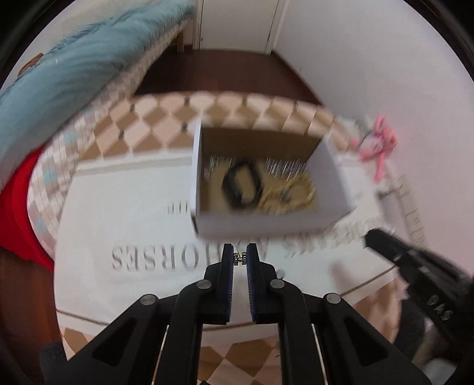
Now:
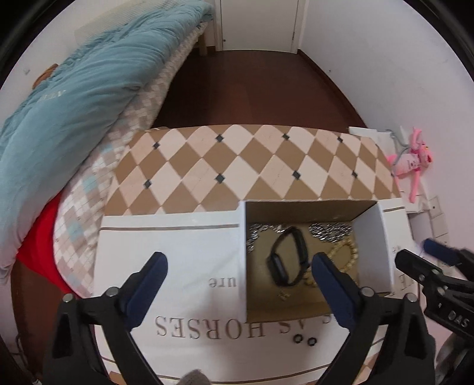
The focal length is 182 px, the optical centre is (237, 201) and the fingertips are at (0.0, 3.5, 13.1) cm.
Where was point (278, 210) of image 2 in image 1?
[232, 140]
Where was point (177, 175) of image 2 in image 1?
[146, 127]
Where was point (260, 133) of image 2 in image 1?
[223, 96]
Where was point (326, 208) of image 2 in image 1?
[278, 143]
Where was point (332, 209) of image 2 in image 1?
[284, 144]
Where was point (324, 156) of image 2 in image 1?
[281, 114]
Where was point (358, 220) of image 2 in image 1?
[311, 159]
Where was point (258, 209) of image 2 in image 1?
[212, 136]
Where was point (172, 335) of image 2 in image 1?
[127, 268]
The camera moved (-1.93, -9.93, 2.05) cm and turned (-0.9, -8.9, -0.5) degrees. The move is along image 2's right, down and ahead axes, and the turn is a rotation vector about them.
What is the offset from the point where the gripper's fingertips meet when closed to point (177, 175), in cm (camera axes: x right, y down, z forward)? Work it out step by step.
Same point in image 1: (146, 127)
Lens distortion: too large to triangulate
Depth ~ 28.0 cm
Right of the camera ~ -9.8 cm
Down from the camera ~ -4.1 cm
Offset = (right, down, depth) - fingertips = (-9.8, -4.1, 28.0) - (0.0, 3.5, 13.1) = (-9.8, -7.6, 14.9) cm
Between the fingers? no
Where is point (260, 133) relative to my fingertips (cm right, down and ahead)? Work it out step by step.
Same point in image 1: (223, 96)
Lens distortion: too large to triangulate
Depth ~ 31.8 cm
Right of the camera ~ 4.1 cm
Down from the camera ~ -12.5 cm
Offset = (right, down, depth) - fingertips = (4.1, -12.5, 31.8) - (0.0, 3.5, 13.1) = (4.1, -16.0, 18.7) cm
Between the fingers? no
